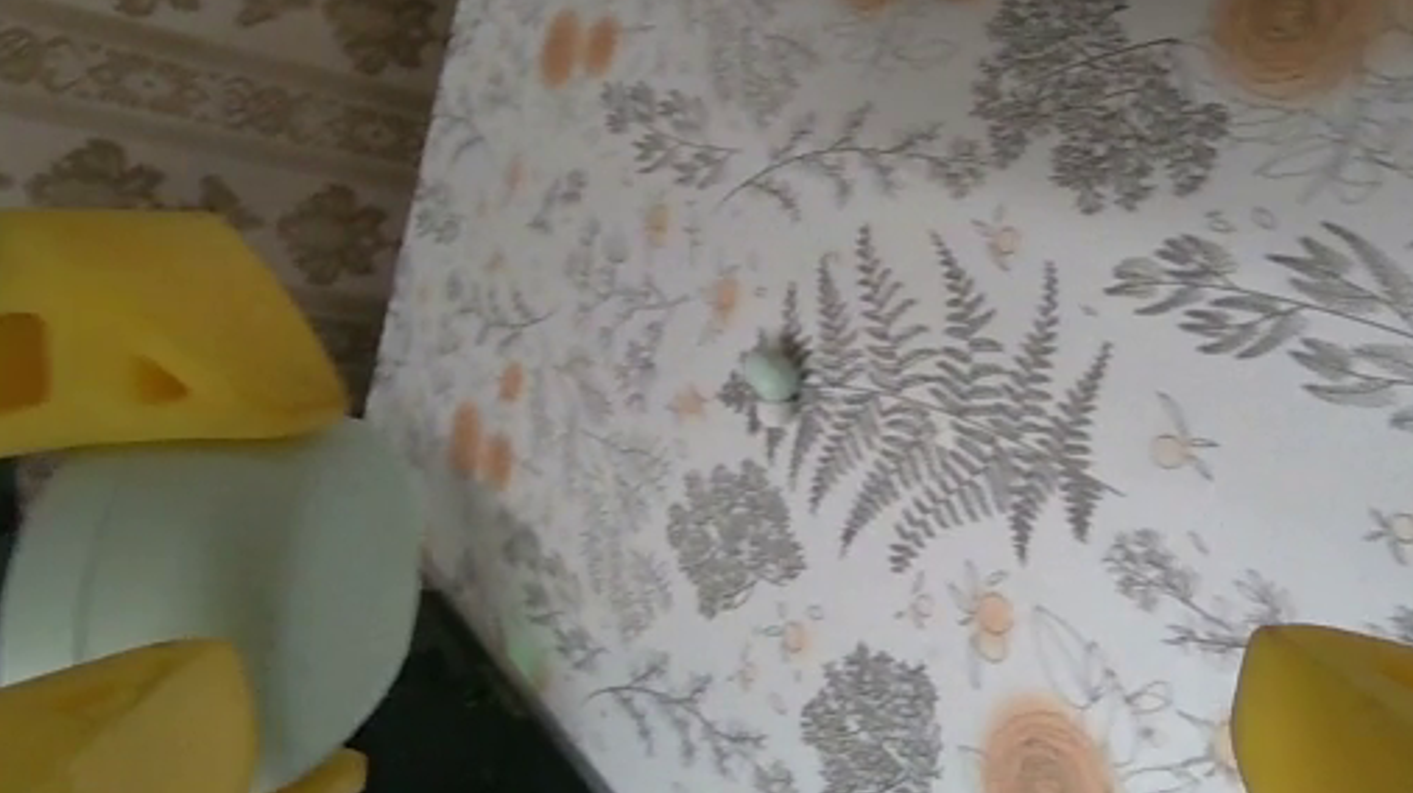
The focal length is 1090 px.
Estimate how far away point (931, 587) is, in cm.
30.6
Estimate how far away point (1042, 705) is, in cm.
27.2
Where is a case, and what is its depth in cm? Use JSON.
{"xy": [208, 576], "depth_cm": 10.1}
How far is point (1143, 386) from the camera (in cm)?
26.3
